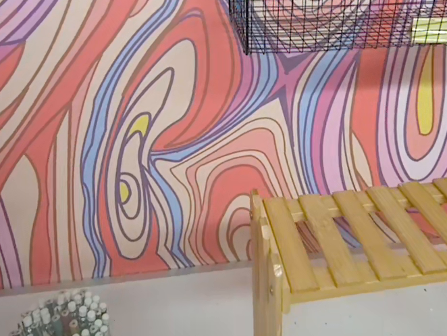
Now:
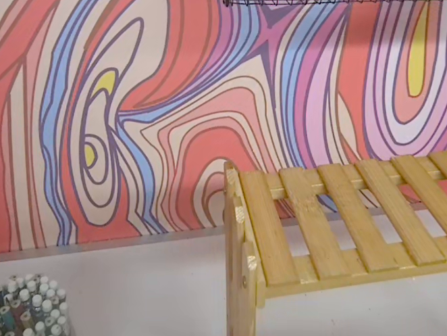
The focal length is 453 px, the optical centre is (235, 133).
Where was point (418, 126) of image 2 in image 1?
[431, 163]
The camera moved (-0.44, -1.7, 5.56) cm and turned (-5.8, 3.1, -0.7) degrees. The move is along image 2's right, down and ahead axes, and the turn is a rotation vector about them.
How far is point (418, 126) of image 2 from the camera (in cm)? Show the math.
In image 1: (431, 163)
Lens distortion: small
Corrected for the turn = (431, 163) rotated by (5.8, -3.1, 0.7) degrees = (402, 119)
Parallax in x = 402 - 418 = -16 px
Pixels from centre = 402 - 235 = 167 px
Depth = (focal length * move right - pixels from centre * move ahead) / parallax = (453 * (-0.44) - 167 * 5.56) / (-16) = (-199.32 - 928.52) / (-16) = -1127.84 / (-16) = 70.5 cm
